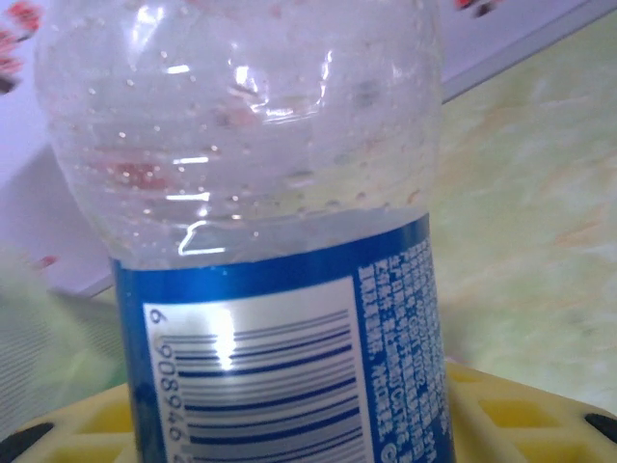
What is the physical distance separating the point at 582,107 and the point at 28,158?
0.529 m

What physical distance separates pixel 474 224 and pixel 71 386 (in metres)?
0.319

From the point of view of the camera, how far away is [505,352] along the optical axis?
0.875ft

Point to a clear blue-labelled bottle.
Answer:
(280, 289)

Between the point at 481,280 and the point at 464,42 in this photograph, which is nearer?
the point at 481,280

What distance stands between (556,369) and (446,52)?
28.6cm

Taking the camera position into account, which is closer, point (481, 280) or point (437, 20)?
point (481, 280)

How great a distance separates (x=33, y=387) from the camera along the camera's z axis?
0.737ft

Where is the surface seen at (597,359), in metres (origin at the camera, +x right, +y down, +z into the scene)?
(0.183, 0.081, 0.237)

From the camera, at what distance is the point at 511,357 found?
0.264 metres

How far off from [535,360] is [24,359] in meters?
0.330

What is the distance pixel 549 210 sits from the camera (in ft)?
0.922

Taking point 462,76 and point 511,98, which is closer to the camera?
point 511,98

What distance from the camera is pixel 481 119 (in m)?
0.336

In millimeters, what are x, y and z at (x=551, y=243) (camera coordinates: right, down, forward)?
(176, 8, 273)

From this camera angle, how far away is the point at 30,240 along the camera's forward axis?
1.733ft

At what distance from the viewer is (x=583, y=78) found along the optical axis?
11.71 inches

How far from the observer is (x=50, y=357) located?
0.767ft
